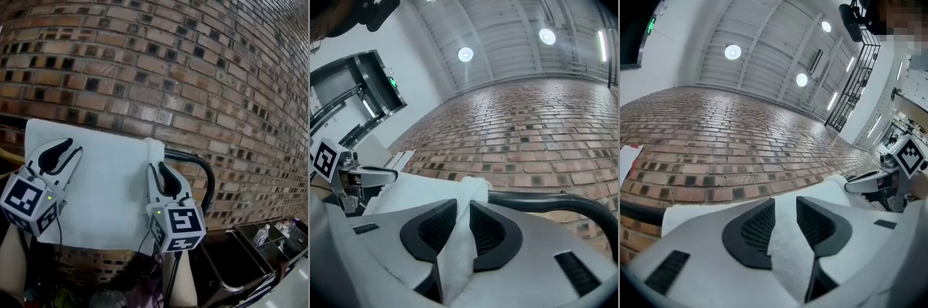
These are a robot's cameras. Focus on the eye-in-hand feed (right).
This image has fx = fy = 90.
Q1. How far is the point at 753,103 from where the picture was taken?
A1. Approx. 179.4 centimetres

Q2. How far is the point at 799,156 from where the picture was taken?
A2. Approx. 67.9 centimetres

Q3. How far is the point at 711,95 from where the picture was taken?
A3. Approx. 144.2 centimetres

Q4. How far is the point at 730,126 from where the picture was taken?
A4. Approx. 69.9 centimetres

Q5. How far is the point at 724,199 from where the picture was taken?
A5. Approx. 28.0 centimetres

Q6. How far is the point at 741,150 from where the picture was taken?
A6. Approx. 51.4 centimetres

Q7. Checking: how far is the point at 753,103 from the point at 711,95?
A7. Approx. 88.9 centimetres

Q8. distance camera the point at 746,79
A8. Approx. 298.8 centimetres

